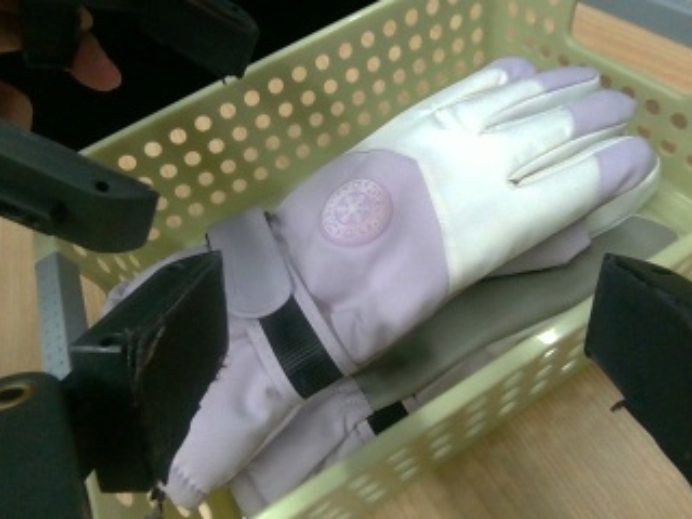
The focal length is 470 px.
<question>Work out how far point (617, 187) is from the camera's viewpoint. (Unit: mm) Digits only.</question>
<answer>176</answer>
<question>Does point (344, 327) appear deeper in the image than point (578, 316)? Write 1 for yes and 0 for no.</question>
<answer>1</answer>
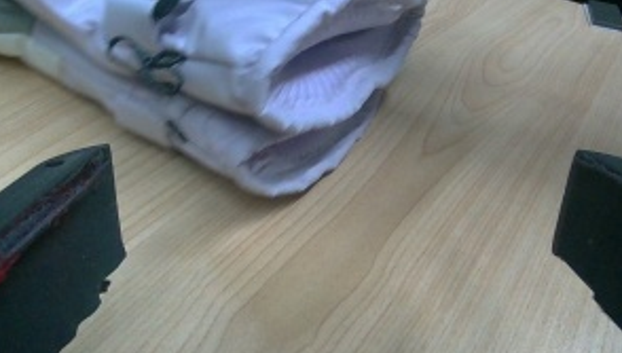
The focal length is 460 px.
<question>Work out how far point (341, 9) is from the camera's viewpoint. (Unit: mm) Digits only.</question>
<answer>148</answer>
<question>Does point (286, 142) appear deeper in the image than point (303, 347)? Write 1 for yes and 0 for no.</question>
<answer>1</answer>
